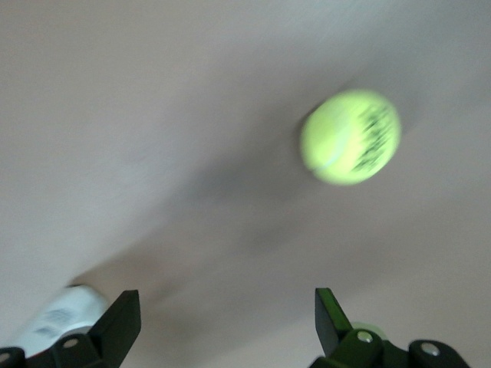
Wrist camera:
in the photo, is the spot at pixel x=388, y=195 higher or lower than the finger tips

higher

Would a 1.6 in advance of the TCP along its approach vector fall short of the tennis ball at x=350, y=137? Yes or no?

yes

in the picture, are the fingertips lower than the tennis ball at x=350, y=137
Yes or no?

yes

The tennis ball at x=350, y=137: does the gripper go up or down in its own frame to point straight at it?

up

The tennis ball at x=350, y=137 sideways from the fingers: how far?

3.4 in right

